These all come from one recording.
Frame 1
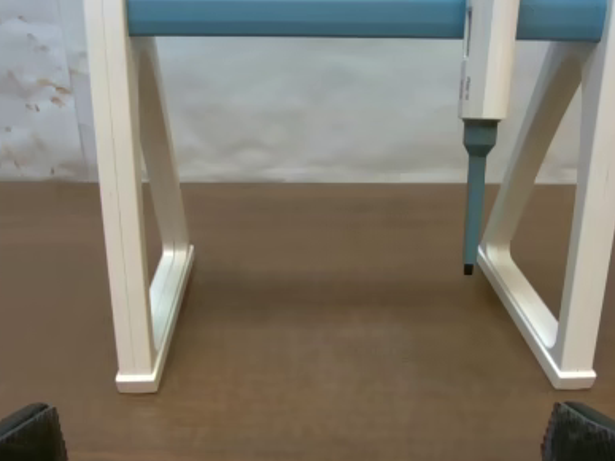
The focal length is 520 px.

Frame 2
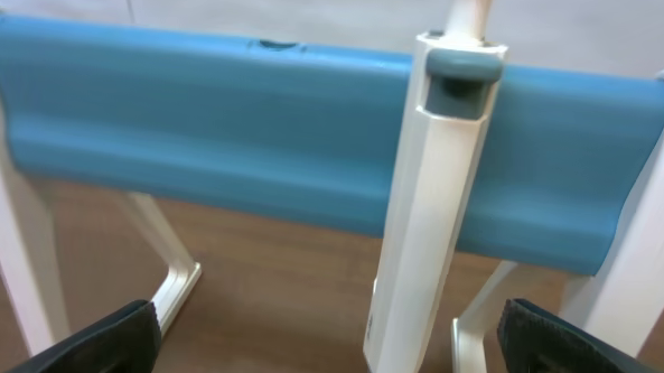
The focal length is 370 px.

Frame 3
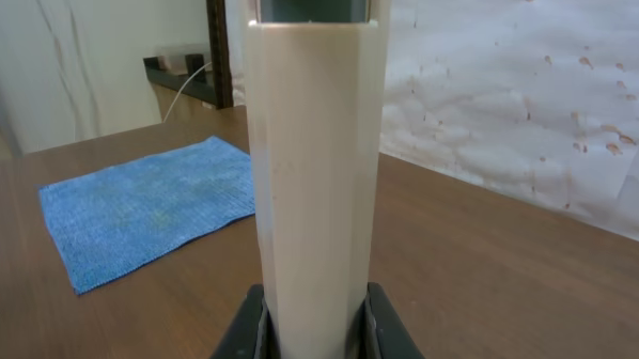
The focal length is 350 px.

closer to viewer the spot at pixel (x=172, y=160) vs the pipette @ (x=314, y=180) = pipette @ (x=314, y=180)
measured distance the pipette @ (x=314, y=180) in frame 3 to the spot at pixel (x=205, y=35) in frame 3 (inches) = 74.4
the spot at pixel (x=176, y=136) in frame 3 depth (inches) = 29.0
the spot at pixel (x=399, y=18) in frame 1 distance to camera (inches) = 11.2
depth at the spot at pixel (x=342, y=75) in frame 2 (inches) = 5.4
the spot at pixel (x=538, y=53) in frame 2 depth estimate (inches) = 14.7
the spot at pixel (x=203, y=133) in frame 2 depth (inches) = 6.2
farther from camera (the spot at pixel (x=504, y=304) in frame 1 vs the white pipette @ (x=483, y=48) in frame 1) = spot at pixel (x=504, y=304) in frame 1
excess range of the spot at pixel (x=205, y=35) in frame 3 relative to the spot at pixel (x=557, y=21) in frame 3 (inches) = 52.0
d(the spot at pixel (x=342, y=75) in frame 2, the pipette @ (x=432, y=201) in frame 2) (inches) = 2.3
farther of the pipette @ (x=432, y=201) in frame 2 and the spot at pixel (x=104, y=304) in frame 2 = spot at pixel (x=104, y=304) in frame 2
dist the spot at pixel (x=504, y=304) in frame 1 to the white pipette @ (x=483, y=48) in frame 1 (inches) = 8.9
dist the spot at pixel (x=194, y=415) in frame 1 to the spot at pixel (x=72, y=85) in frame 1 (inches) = 16.7
